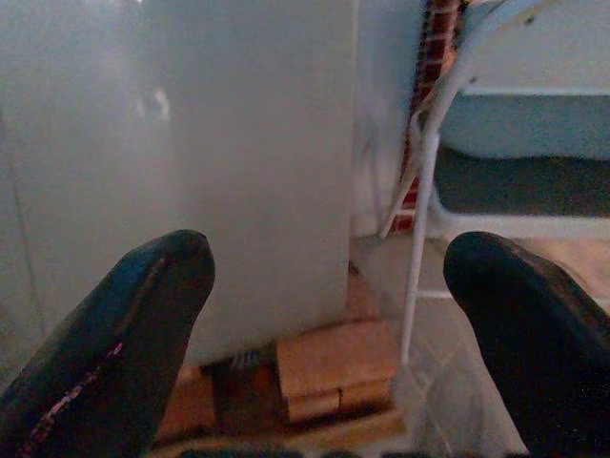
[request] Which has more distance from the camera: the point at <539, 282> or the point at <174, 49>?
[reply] point at <174, 49>
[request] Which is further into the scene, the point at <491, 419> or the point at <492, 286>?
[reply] point at <491, 419>
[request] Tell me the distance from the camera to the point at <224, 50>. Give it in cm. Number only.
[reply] 34.6
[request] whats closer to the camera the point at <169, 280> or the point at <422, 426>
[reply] point at <169, 280>
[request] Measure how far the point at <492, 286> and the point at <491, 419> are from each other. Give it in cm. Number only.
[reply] 84.3
